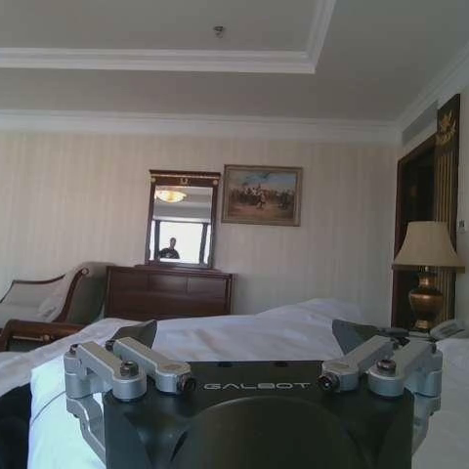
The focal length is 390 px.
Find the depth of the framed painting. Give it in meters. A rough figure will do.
Roughly 4.0 m.

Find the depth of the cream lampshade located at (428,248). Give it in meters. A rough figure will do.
Roughly 2.4 m.

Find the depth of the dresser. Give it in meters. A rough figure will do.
Roughly 3.5 m.

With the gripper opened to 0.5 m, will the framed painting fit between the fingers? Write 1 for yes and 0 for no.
0

